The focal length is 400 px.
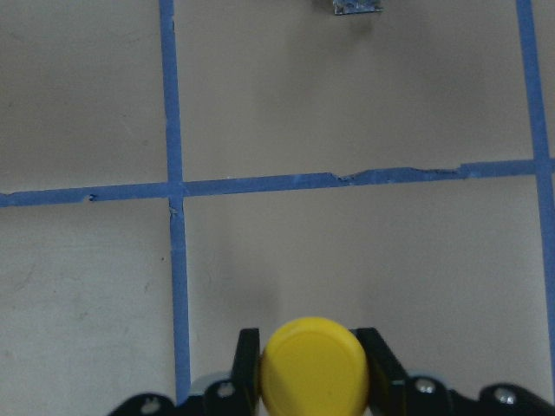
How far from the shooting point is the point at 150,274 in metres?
0.27

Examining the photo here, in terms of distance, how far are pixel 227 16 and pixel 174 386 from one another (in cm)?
25.0

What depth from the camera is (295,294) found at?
0.26m

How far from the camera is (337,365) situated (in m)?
0.14

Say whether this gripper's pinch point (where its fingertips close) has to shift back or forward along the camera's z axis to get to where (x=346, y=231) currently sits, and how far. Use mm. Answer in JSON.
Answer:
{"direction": "forward", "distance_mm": 103}

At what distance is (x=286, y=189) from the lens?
10.49 inches

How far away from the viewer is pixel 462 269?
10.16 inches

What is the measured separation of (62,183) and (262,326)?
0.548ft

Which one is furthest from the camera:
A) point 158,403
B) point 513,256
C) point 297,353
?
point 513,256

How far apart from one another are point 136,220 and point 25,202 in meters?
0.08

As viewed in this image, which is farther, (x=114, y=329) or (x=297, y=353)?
(x=114, y=329)

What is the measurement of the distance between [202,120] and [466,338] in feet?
0.73

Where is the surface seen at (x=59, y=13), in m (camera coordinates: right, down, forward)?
(-0.154, -0.136, 0.280)

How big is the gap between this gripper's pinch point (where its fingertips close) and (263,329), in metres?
0.11

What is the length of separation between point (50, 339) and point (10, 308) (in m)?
0.04

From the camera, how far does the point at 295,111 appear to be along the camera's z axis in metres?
0.27

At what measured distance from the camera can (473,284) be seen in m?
0.26

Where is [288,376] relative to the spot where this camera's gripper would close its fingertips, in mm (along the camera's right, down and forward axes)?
(-9, 2, -17)

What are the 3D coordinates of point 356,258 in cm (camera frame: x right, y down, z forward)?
(5.0, 3.3, 26.2)

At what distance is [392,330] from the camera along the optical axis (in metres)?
0.26

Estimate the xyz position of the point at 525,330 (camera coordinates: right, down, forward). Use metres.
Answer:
(0.156, 0.078, 0.254)

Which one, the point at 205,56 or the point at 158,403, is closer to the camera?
the point at 158,403

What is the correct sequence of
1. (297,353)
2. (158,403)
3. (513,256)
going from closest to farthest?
(158,403) → (297,353) → (513,256)

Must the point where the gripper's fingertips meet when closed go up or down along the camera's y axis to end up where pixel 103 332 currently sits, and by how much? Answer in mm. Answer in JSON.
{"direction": "down", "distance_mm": 26}

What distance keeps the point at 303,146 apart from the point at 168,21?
12.7 cm

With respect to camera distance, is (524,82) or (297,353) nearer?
(297,353)

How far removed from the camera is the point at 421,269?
0.852ft
